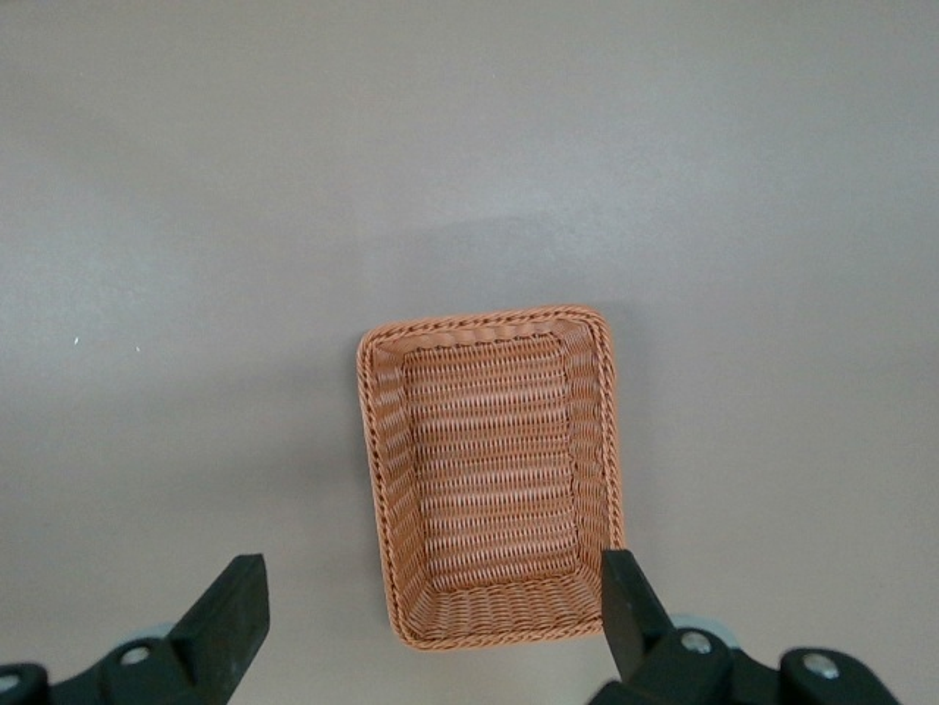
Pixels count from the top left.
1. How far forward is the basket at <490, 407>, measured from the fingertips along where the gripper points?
0.436 m.
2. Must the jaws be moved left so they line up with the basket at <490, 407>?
Nope.
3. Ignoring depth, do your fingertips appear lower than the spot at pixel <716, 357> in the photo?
Yep.
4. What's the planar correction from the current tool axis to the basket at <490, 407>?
Right 0.034 m, down 0.047 m.
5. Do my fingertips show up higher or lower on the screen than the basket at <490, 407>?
Lower.
